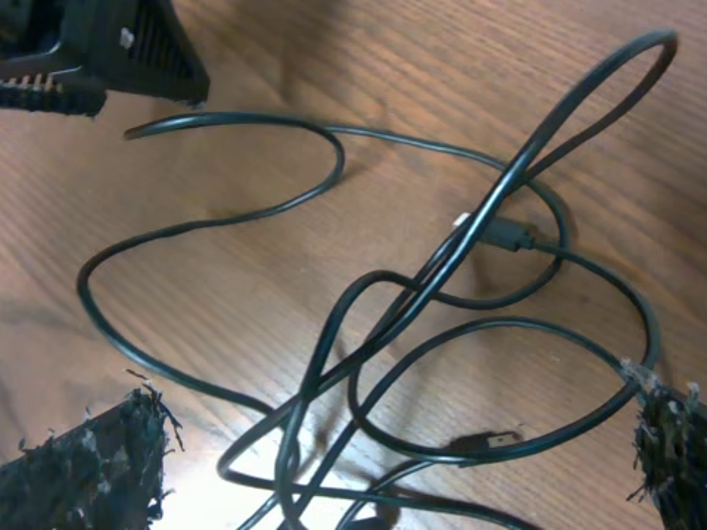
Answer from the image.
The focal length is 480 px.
Give the depth of pixel <539, 380> relative to the camera. [cm]
Answer: About 23.9 centimeters
For this image, is the camera closer to pixel <488, 432> or not, when compared with pixel <178, 339>?
Answer: Yes
Could you work out the distance between pixel <270, 205> and pixel <178, 339> in cm?
Answer: About 9.5 centimeters
Estimate how far pixel <290, 240> lies from pixel <242, 326> in the physical scene. [cm]
Answer: About 5.6 centimeters
How far is pixel <270, 205> from me, looking through this camera in cm?
Answer: About 29.3 centimeters
Depth to pixel <242, 326>, please. [cm]
Answer: About 27.9 centimeters
What's the camera's distance to pixel <380, 273> in cm?
Answer: About 26.0 centimeters
